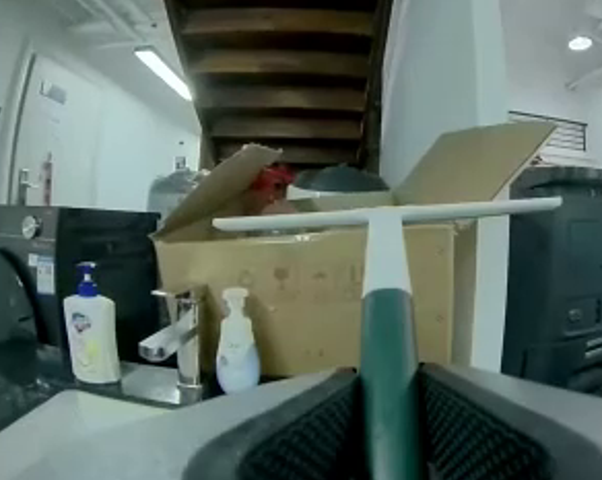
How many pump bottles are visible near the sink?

Two

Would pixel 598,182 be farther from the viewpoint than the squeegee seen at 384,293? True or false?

True

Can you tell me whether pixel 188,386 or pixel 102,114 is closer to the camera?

The closer one is pixel 188,386.

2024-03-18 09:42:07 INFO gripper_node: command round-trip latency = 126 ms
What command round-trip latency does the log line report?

126 ms

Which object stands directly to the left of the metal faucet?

A white bottle with a blue pump

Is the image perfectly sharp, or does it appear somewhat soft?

Somewhat soft

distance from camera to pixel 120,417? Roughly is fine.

Estimated at 42 cm.

